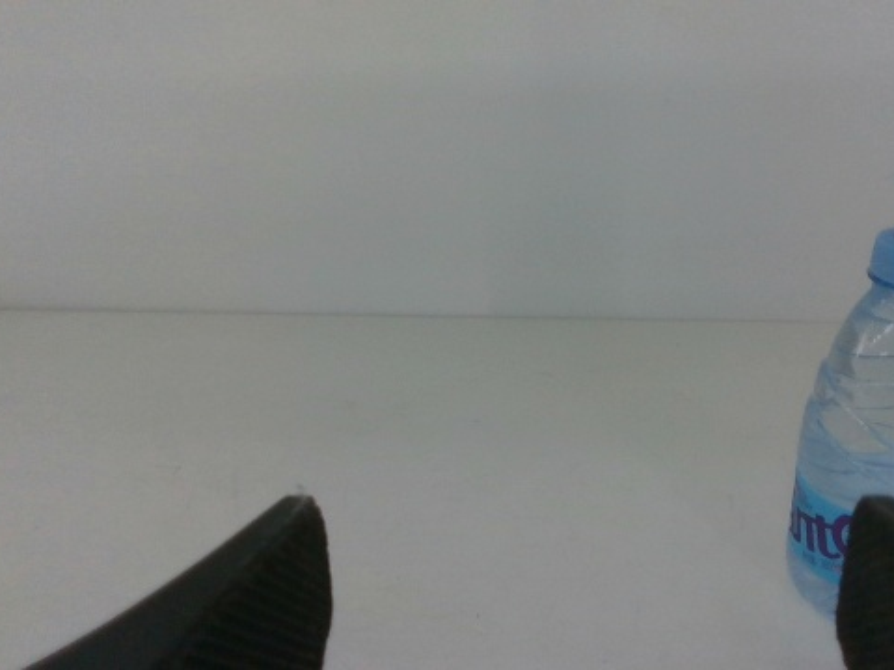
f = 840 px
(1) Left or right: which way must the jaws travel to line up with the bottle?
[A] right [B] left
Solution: A
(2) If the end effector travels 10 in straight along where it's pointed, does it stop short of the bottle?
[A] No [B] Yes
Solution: A
